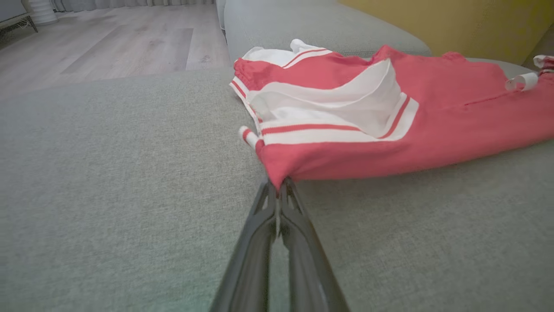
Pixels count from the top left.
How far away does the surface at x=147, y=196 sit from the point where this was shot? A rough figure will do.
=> 14 centimeters.
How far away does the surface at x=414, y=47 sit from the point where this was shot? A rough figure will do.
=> 57 centimeters.
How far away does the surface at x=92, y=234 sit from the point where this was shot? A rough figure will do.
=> 12 centimeters.
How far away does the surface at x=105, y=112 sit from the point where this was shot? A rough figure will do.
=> 22 centimeters.
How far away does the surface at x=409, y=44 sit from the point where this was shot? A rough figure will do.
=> 57 centimeters.
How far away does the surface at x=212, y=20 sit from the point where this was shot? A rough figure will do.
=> 211 centimeters.
